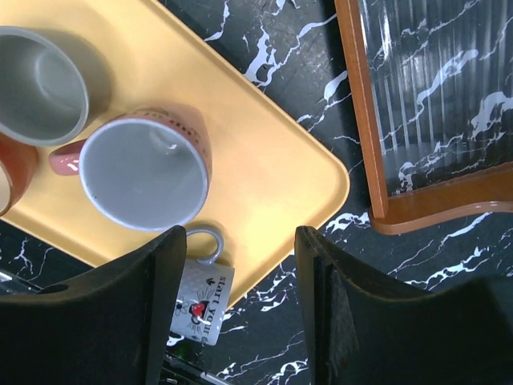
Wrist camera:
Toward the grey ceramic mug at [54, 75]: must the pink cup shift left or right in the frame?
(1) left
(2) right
(1) left
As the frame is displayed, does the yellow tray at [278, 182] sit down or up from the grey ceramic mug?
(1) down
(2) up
(1) down
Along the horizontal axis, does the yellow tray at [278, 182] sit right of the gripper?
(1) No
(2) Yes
(2) Yes
